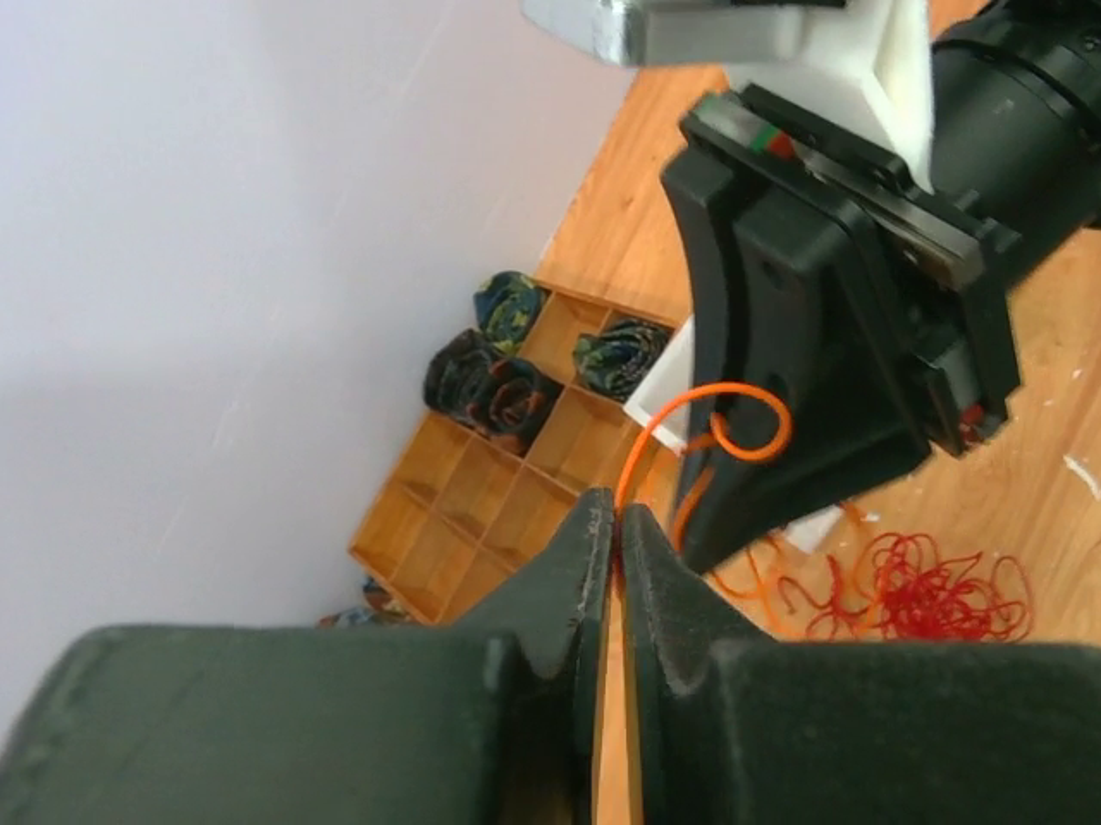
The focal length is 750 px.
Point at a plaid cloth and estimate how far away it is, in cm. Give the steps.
Position in the image: (618, 353)
Opposite edges: (591, 389), (636, 320)
Size in pixels = √((636 - 591)² + (389 - 320)²) = 82 px
True size ≈ 7.5 cm
Distance = focal length × true size / size in pixels = 750 × 7.5 / 82 = 68.6 cm
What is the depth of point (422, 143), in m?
0.72
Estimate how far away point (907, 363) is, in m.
0.17
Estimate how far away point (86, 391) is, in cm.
58.1
